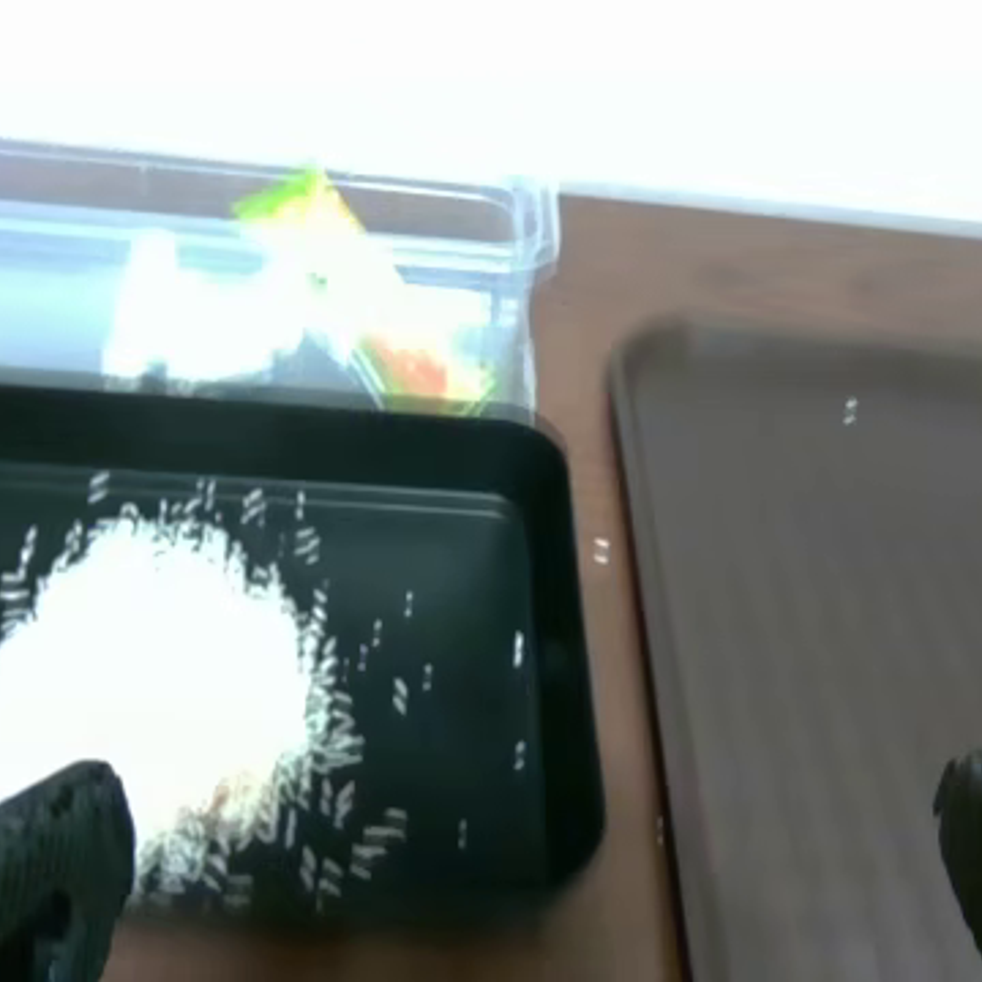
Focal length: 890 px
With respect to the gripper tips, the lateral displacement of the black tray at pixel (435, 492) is 0.039 m left.
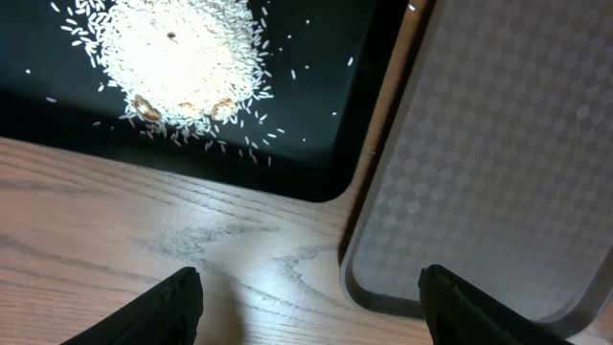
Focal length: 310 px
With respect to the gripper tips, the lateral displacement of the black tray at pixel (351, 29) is 0.032 m right.
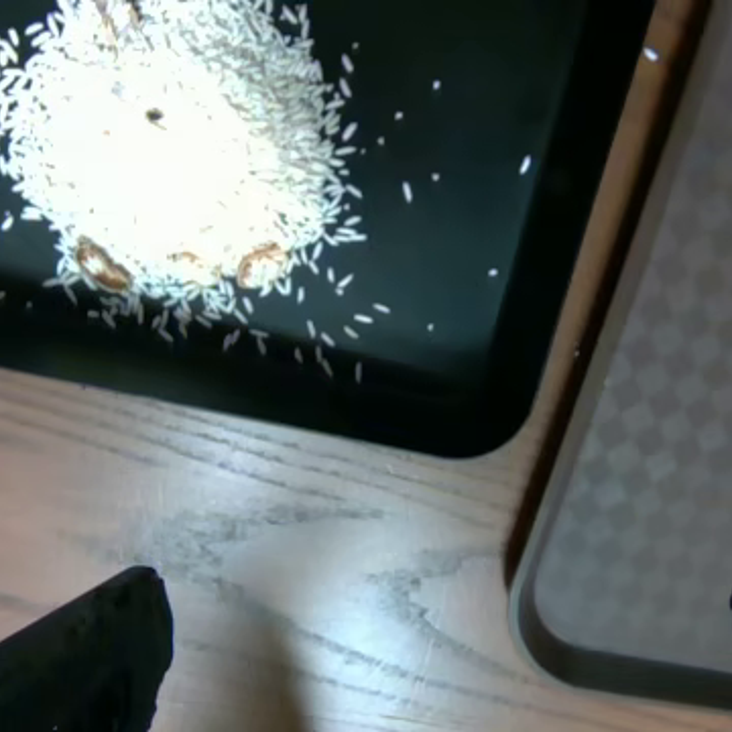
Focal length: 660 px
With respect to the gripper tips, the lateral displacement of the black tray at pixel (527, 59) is 0.029 m right.
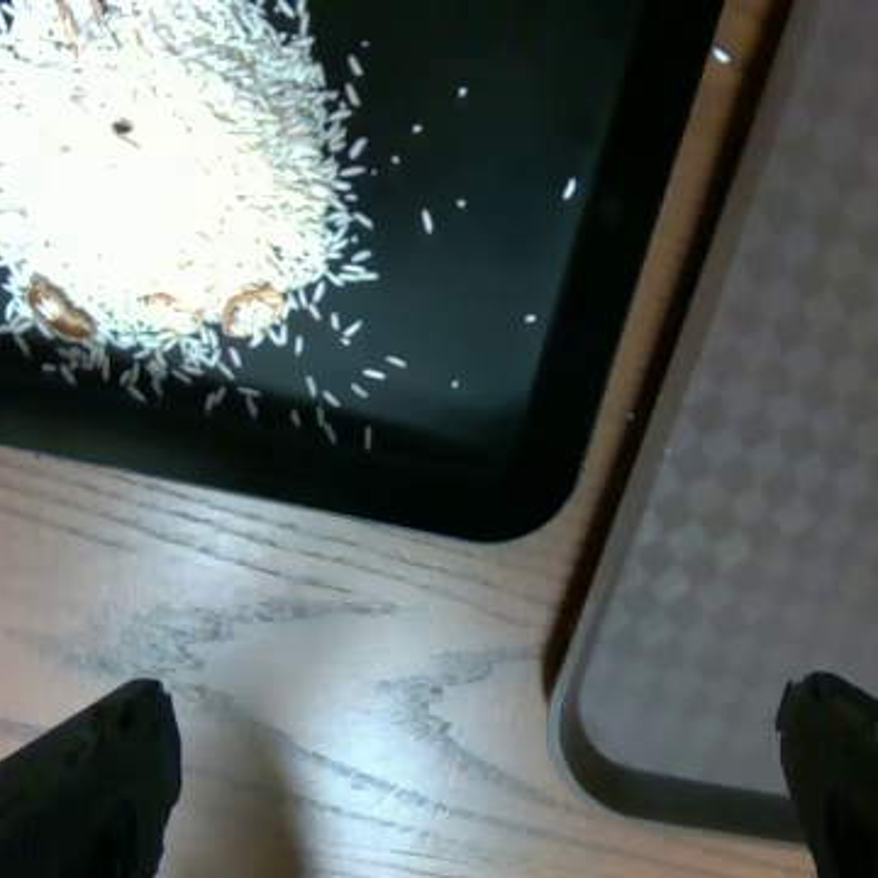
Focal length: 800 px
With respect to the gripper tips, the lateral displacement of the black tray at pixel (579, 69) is 0.031 m right.
